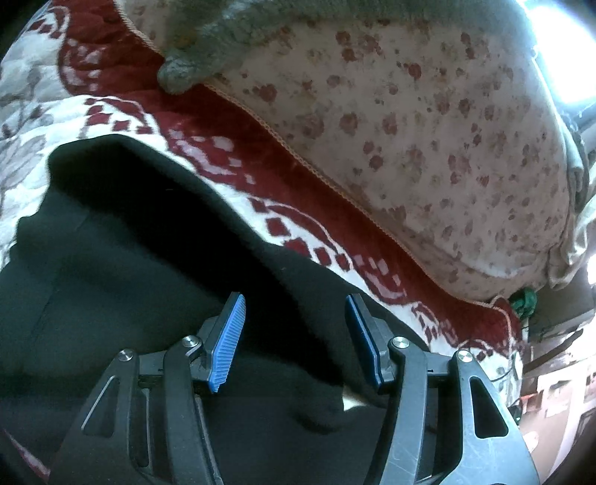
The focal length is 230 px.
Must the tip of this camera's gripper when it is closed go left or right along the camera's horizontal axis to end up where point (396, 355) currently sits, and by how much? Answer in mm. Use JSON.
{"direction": "right", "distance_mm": 38}

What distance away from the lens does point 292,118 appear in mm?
267

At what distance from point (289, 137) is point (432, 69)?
25.7 cm

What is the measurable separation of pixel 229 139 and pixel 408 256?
0.345m

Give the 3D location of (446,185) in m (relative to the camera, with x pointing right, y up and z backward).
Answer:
(0.255, 0.099, -0.317)

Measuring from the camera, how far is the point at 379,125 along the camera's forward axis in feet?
0.889

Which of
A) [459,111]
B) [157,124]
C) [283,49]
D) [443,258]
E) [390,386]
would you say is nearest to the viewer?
[390,386]

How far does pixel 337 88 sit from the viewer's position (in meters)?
0.246

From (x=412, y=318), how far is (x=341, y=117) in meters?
0.298

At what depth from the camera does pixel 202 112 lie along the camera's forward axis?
22.8 cm

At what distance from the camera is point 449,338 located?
0.375m

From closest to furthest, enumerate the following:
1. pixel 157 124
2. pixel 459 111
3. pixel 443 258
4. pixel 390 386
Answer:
pixel 390 386 < pixel 157 124 < pixel 459 111 < pixel 443 258

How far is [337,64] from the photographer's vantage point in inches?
9.03

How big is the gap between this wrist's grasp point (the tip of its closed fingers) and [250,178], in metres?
0.155

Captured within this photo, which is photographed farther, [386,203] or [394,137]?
[386,203]

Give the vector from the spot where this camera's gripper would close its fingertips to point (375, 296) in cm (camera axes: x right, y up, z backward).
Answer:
(10.0, -3.0, -14.0)

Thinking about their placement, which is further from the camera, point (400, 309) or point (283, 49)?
point (400, 309)

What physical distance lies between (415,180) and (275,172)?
21.4cm

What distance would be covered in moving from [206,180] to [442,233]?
383 millimetres

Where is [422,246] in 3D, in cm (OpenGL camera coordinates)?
(23.0, -0.4, -37.1)

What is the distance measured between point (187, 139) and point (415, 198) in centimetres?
32.7

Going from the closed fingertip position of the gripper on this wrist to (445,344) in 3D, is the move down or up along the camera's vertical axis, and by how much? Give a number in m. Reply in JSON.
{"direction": "down", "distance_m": 0.159}

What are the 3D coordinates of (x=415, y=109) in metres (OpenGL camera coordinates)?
(0.177, 0.198, -0.262)

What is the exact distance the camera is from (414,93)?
250mm

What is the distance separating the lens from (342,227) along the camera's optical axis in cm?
29.4

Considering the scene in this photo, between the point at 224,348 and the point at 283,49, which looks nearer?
the point at 224,348

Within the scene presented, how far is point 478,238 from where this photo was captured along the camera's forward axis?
0.371 meters
